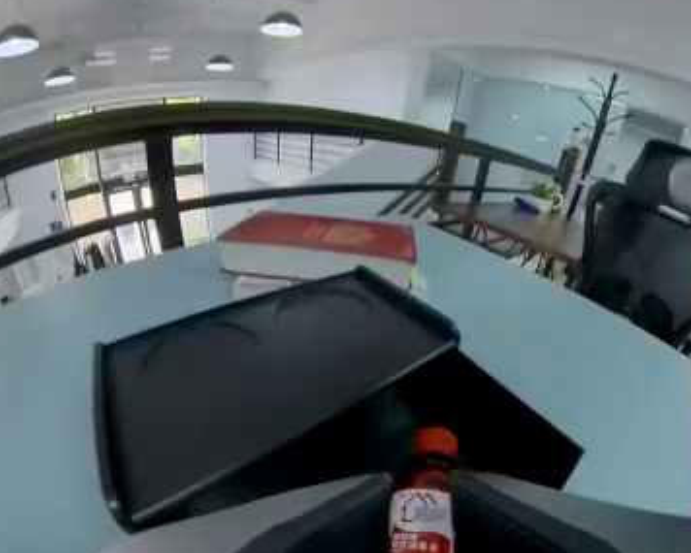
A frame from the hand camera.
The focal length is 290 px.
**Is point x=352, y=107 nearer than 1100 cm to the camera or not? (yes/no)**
yes

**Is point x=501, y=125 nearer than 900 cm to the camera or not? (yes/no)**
yes

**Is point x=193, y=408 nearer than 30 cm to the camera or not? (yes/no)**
yes

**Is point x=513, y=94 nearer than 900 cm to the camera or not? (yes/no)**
yes

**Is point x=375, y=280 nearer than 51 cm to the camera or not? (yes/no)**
yes

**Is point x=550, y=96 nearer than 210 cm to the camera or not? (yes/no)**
no

